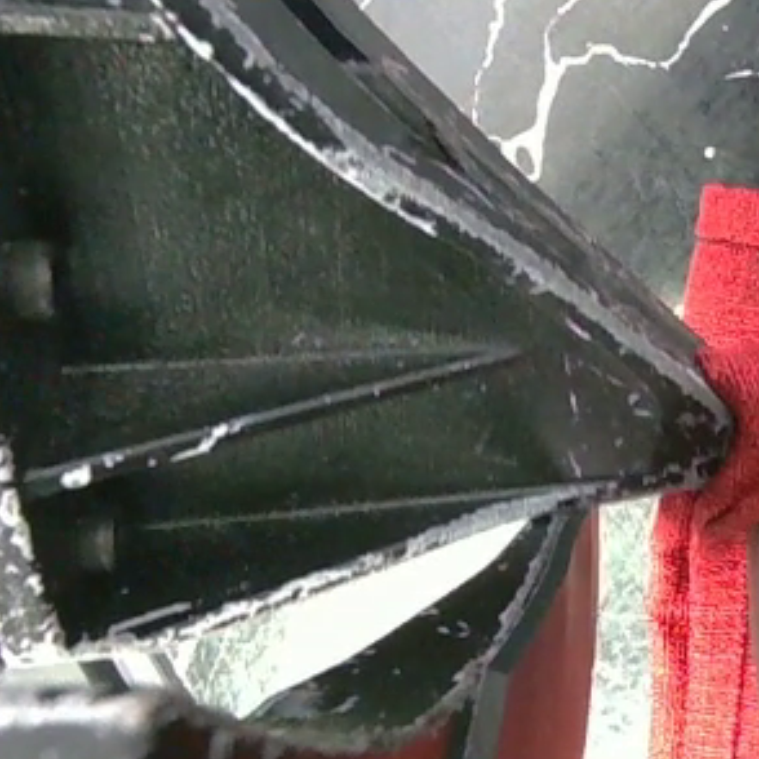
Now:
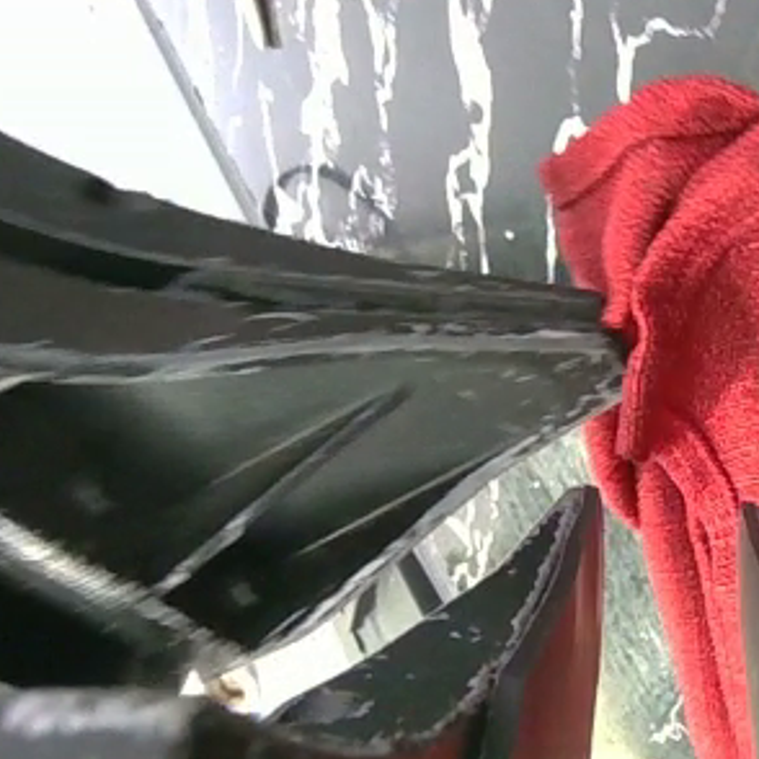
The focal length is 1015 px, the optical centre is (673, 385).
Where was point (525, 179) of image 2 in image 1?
hidden
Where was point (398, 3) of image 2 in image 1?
out of view
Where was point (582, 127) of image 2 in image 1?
hidden
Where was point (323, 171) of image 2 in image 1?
hidden
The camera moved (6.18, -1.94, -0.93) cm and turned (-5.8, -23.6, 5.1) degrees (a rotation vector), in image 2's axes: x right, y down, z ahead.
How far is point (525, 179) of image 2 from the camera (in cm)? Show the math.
In image 1: hidden, so can't triangulate
Depth by eye ≈ 24.6 cm
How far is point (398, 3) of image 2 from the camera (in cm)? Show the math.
In image 1: out of view, so can't triangulate
Depth by eye ≈ 27.5 cm
